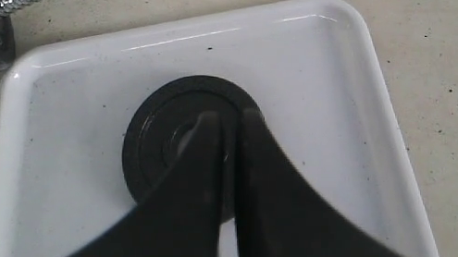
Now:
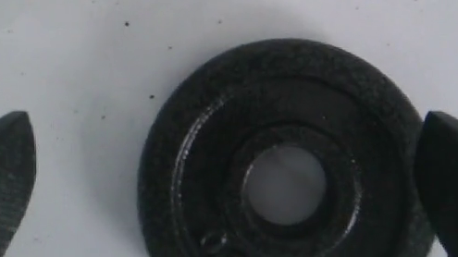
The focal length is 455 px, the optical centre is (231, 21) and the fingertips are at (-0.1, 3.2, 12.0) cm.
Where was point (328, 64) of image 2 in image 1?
[194, 82]
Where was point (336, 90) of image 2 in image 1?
[202, 91]
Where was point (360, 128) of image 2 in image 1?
[219, 104]
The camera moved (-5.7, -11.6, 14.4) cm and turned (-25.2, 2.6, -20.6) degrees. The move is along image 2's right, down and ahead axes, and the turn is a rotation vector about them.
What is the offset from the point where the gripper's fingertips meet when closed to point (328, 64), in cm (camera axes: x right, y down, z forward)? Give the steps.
Same point in image 1: (194, 82)
Lens distortion: small
With the camera's turn undone = (194, 82) rotated by (25.2, -2.6, 20.6) degrees = (188, -141)
Shift in y = -141 - 64 = -205 px
Pixels from centre = -141 - 21 = -162 px
Depth = (focal length * move down - pixels from centre * move ahead) / shift = (455 * (-11.6) - (-162) * 14.4) / (-205) = (-5278 - (-2332.8)) / (-205) = -2945.2 / (-205) = 14.4 cm
Right of the camera = (x - centre x) * depth / focal length = (328 - 231) * 14.4 / 455 = 3.1 cm
Down from the camera = (y - centre y) * depth / focal length = (64 - 21) * 14.4 / 455 = 1.4 cm
From the fingertips = (right, down, depth) - fingertips = (3.1, 1.4, 14.4) - (-0.1, 3.2, 12.0) = (3.2, -1.8, 2.4) cm
Between the fingers? no
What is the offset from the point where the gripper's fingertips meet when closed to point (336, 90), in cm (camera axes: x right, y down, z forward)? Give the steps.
Same point in image 1: (202, 91)
Lens distortion: small
With the camera's turn undone = (202, 91) rotated by (25.2, -2.6, 20.6) degrees = (193, -129)
Shift in y = -129 - 90 = -219 px
Pixels from centre = -129 - 21 = -150 px
Depth = (focal length * move down - pixels from centre * move ahead) / shift = (455 * (-11.6) - (-150) * 14.4) / (-219) = (-5278 - (-2160)) / (-219) = -3118 / (-219) = 14.2 cm
Right of the camera = (x - centre x) * depth / focal length = (336 - 231) * 14.2 / 455 = 3.3 cm
Down from the camera = (y - centre y) * depth / focal length = (90 - 21) * 14.2 / 455 = 2.2 cm
From the fingertips = (right, down, depth) - fingertips = (3.3, 2.2, 14.2) - (-0.1, 3.2, 12.0) = (3.4, -1.0, 2.2) cm
Between the fingers? no
